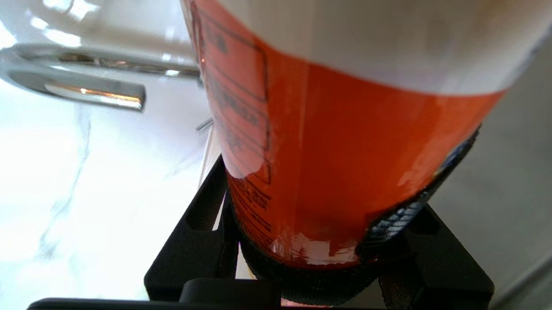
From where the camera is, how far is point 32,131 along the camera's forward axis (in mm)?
399

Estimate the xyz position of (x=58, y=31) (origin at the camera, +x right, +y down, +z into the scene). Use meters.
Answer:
(-0.255, -0.145, 0.337)

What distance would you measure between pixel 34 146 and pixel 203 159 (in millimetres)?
268

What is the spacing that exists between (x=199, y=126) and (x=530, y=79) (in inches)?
19.66

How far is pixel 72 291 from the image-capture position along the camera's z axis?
593 millimetres

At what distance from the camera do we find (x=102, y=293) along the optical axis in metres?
0.64

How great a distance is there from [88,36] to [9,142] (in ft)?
0.62

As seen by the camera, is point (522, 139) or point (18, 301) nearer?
point (522, 139)

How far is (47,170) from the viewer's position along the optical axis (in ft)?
1.43

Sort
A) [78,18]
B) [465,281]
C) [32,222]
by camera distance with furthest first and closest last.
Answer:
[32,222], [78,18], [465,281]

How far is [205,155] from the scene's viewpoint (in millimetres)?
582

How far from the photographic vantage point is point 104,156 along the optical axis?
1.555 ft

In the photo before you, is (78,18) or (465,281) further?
(78,18)

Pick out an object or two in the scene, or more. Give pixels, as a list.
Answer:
- orange-labelled bottle (347, 142)

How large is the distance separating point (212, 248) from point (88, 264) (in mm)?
656

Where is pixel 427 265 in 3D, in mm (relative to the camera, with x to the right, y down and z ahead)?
(35, 26, 66)

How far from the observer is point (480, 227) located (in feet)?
1.31

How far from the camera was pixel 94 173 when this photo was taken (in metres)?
0.48
